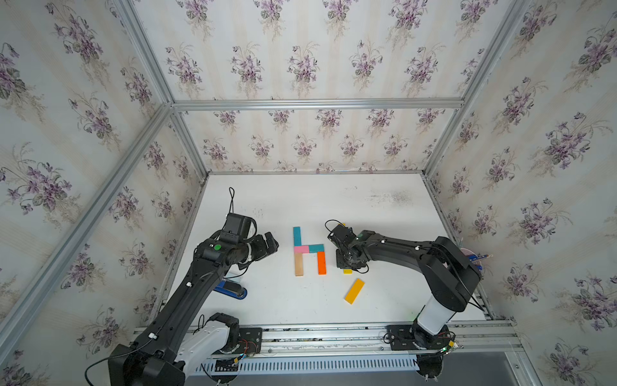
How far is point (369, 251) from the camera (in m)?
0.630
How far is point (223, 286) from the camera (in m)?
0.811
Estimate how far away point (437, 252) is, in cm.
51.9
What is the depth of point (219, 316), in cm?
67.1
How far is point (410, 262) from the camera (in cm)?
53.0
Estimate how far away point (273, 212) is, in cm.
107.5
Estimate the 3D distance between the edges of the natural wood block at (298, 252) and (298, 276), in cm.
9.1
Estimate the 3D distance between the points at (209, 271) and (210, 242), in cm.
7.8
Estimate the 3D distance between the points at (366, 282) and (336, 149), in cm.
63.6
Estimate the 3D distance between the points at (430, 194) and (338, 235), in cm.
68.1
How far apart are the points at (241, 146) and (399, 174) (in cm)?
83.3
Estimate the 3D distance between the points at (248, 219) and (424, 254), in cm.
42.8
